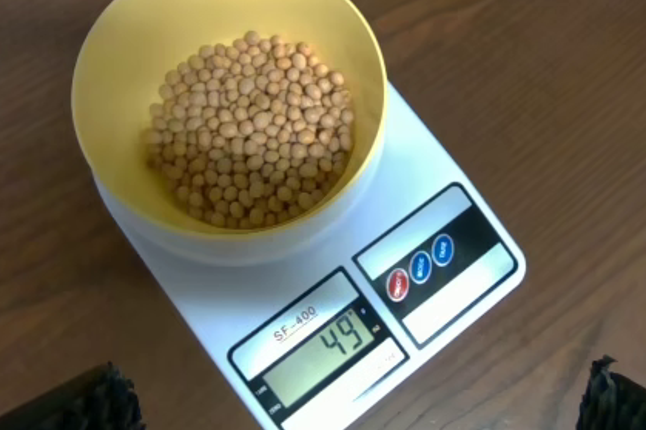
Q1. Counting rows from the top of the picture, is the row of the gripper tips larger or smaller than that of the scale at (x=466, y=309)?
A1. Larger.

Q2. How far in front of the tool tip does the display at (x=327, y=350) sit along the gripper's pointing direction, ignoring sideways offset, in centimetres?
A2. 11.5 centimetres.

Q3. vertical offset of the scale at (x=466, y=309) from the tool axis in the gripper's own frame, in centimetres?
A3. Down by 7.5 centimetres.

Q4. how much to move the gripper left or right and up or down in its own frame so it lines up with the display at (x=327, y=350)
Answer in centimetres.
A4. Left by 1.6 centimetres and down by 8.5 centimetres.

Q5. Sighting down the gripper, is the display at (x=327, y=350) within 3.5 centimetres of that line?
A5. No.

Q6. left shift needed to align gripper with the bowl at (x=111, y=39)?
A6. Yes.

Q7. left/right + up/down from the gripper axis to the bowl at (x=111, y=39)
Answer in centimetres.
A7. Left by 9.9 centimetres and up by 5.1 centimetres.

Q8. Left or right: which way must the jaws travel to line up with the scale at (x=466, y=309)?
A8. Right.

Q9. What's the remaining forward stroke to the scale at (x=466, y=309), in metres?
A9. 0.134 metres.

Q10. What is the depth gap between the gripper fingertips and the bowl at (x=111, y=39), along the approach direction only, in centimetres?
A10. 13.8 centimetres.

